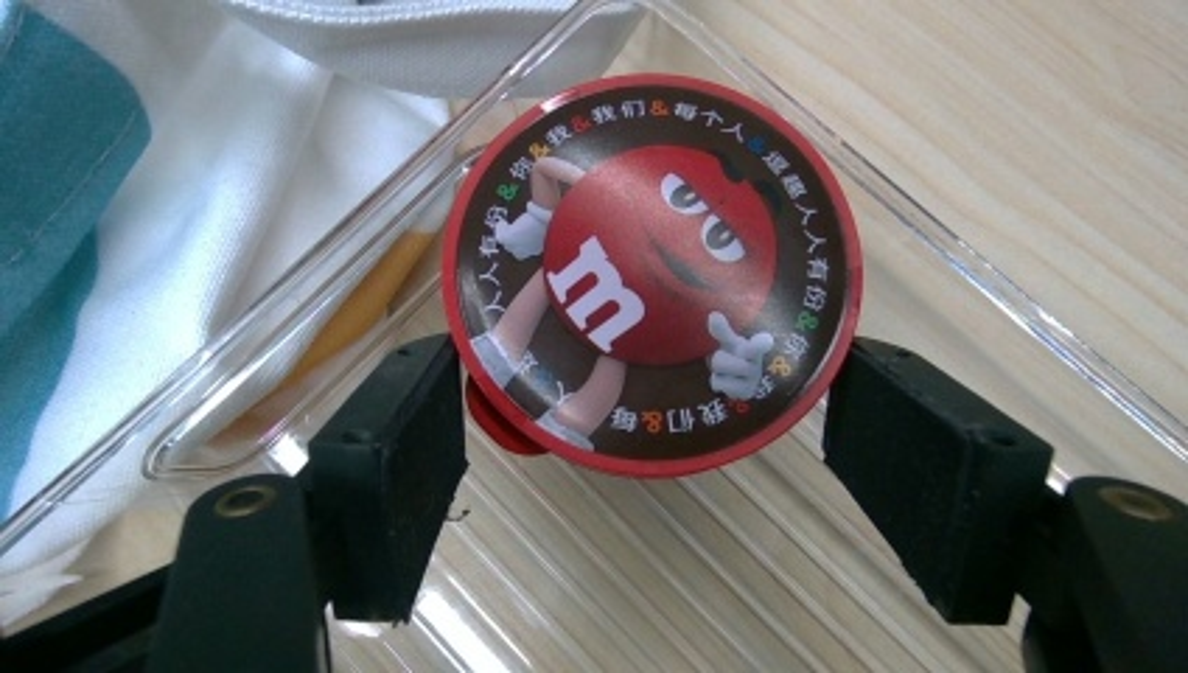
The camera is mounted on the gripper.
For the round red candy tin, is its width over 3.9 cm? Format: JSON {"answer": true}
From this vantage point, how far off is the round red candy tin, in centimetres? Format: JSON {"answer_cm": 7.7}
